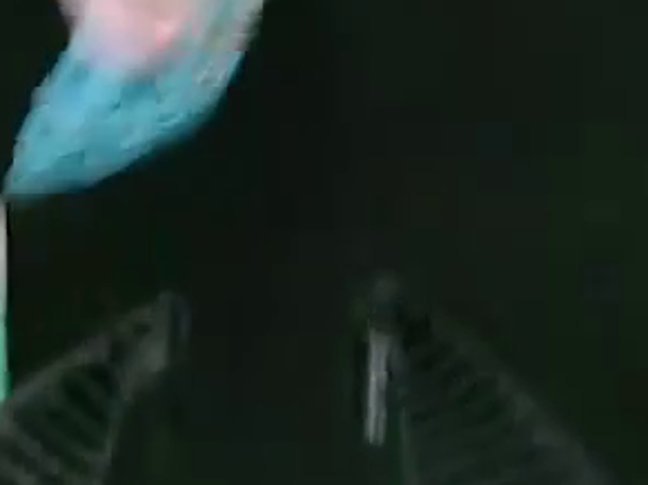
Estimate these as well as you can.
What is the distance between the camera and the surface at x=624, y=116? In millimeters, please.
233 mm
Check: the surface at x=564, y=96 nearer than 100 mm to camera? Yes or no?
no
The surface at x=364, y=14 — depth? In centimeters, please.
22.9 cm
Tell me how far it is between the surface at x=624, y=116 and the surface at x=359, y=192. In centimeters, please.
6.4 cm
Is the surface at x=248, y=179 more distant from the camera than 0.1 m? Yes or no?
yes
